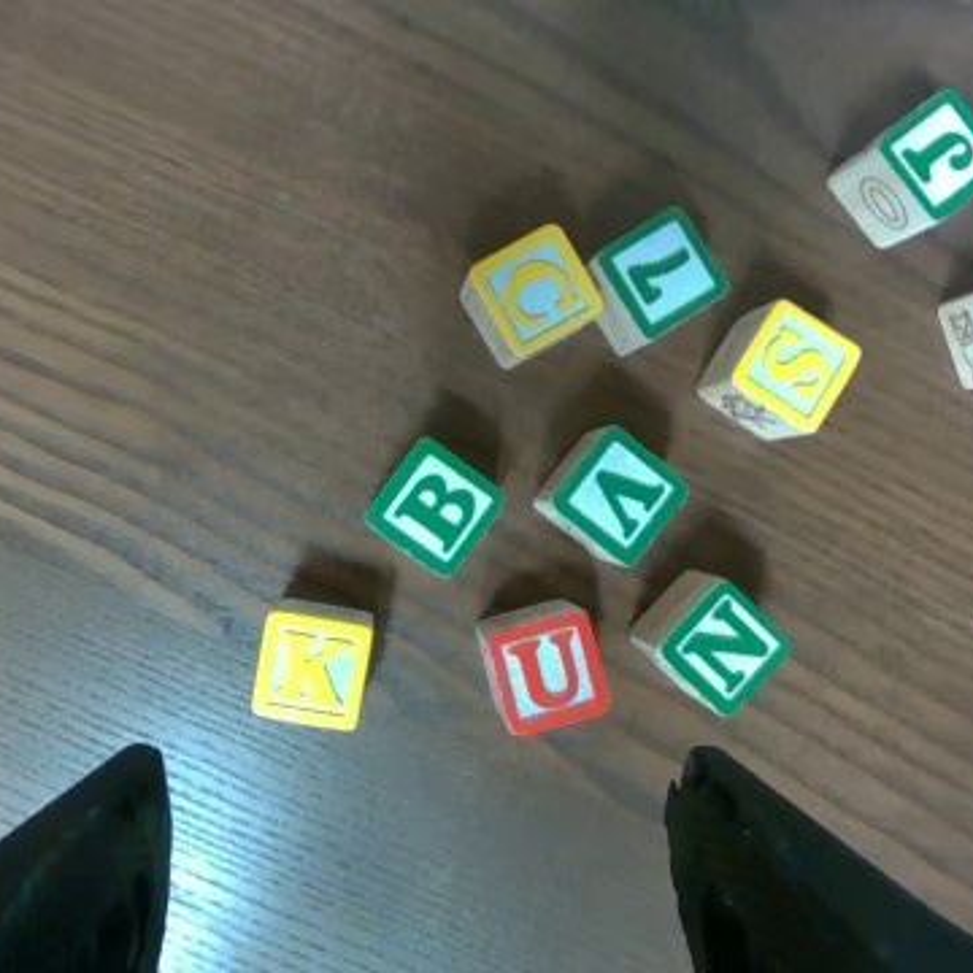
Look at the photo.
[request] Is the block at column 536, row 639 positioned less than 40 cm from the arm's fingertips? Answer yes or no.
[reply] yes
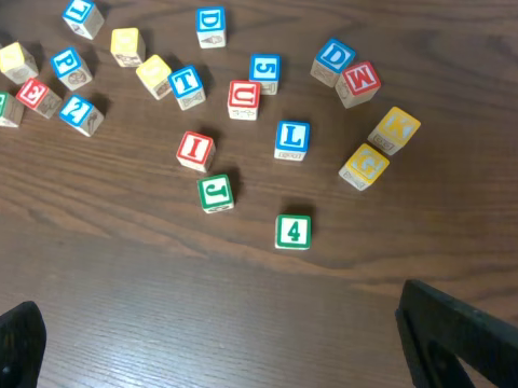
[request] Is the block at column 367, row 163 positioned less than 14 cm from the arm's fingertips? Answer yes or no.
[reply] no
